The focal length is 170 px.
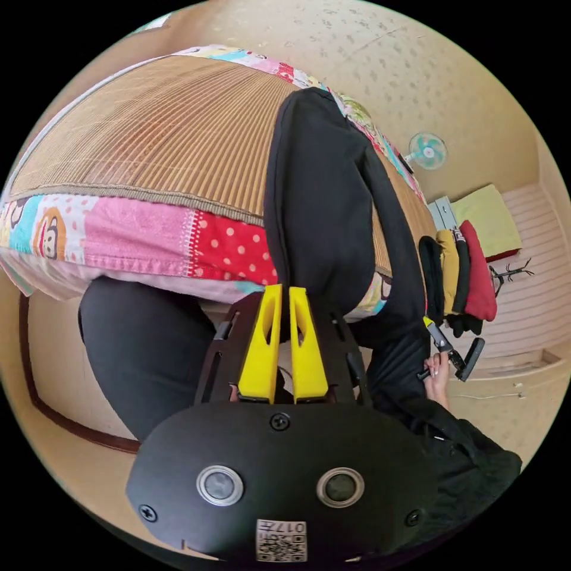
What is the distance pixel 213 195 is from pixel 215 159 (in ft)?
0.237

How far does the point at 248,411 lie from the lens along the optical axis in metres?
0.048

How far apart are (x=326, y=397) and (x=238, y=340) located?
5.0 centimetres

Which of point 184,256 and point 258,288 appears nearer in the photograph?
point 184,256

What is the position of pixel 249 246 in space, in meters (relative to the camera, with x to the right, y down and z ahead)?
(-0.049, -0.056, 0.203)

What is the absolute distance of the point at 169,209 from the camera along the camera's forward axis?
0.494 ft

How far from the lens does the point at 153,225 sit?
14.2cm

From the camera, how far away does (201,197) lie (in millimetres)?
168

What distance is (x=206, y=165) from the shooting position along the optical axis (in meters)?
0.175

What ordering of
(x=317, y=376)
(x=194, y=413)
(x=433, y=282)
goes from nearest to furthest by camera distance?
1. (x=194, y=413)
2. (x=317, y=376)
3. (x=433, y=282)

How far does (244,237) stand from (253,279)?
54 mm

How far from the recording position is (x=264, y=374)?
6.7cm

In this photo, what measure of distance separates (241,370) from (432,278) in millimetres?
820

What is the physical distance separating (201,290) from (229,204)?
0.370ft

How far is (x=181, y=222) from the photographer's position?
6.26 inches

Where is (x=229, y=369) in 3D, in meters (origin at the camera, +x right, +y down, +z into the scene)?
(-0.026, 0.035, 0.068)

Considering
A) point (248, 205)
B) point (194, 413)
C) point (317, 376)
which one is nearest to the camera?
point (194, 413)

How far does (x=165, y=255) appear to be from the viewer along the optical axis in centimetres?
15.3

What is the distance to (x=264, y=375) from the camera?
6.7 centimetres

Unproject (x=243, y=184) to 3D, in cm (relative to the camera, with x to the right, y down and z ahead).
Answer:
(-6.2, -14.8, 20.1)

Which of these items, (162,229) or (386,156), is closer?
(162,229)

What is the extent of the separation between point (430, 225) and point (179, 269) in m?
1.532

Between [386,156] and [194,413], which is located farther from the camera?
[386,156]
